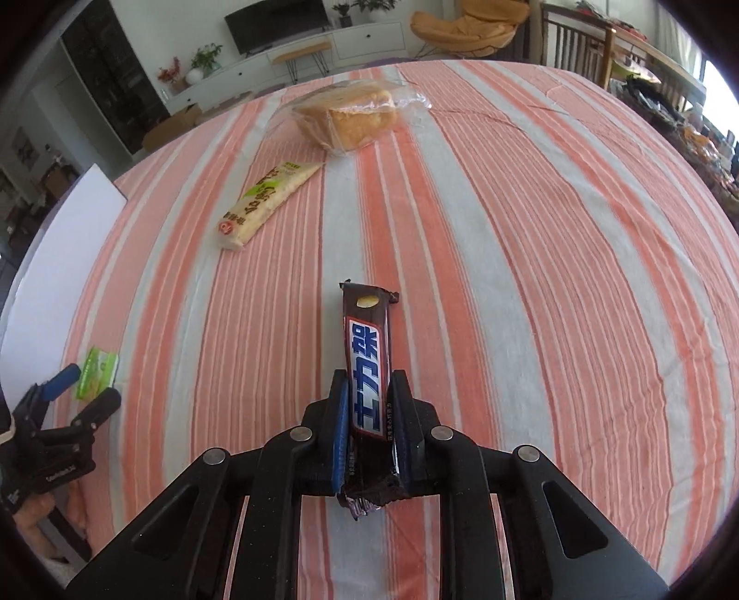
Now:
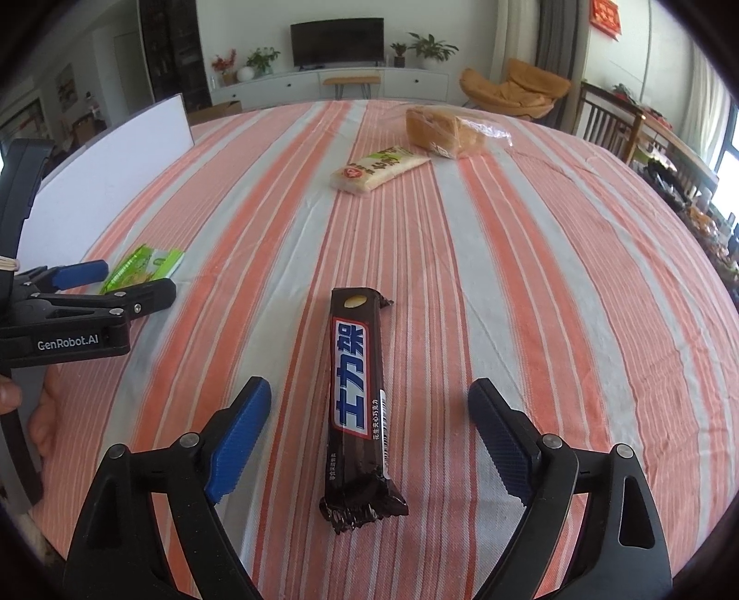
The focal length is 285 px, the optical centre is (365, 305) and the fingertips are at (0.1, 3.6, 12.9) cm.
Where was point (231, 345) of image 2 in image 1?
[157, 444]
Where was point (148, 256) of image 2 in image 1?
[96, 360]
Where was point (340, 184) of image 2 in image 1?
[221, 241]
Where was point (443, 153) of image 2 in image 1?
[334, 152]
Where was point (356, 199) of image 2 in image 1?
[236, 256]
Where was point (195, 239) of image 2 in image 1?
[125, 334]
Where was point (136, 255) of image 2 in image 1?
[90, 359]
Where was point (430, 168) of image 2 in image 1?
[321, 178]
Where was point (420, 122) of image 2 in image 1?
[302, 122]
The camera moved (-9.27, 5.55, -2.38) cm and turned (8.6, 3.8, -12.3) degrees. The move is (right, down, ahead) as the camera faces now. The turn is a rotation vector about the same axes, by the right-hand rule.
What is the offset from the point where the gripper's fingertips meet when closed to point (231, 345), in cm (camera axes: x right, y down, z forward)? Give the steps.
Match in image 1: (157, 444)
Lens distortion: too large to triangulate
Estimated depth ≈ 13.3 cm
Right of the camera ≈ -6.9 cm
Down from the camera ≈ 2.1 cm
From the fingertips = (right, down, depth) − fingertips = (-6.9, 2.1, 13.3) − (0.1, 3.6, 12.9) = (-7.0, -1.5, 0.4) cm
Would the fingertips close on that exact spot? no
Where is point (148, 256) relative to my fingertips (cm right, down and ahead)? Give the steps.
Match in image 1: (96, 360)
Lens distortion: too large to triangulate
Estimated depth ≈ 16.4 cm
Right of the camera ≈ -16.1 cm
Down from the camera ≈ -3.7 cm
From the fingertips = (right, down, depth) − fingertips = (-16.1, -3.7, 16.4) − (0.1, 3.6, 12.9) = (-16.2, -7.3, 3.5) cm
Would the fingertips close on that exact spot? no
